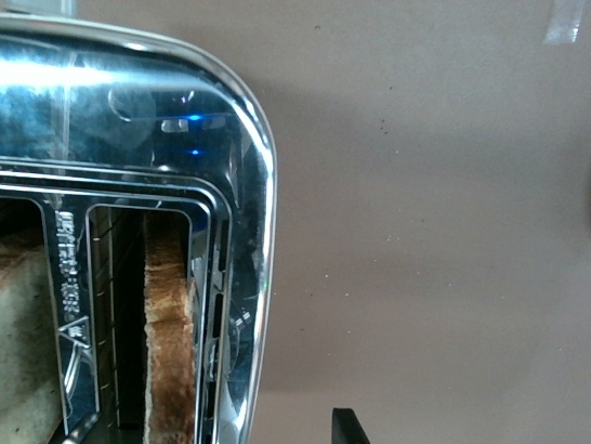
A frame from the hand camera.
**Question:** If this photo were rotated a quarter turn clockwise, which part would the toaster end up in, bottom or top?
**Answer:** Top.

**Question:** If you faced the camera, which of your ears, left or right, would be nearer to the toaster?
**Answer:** Right.

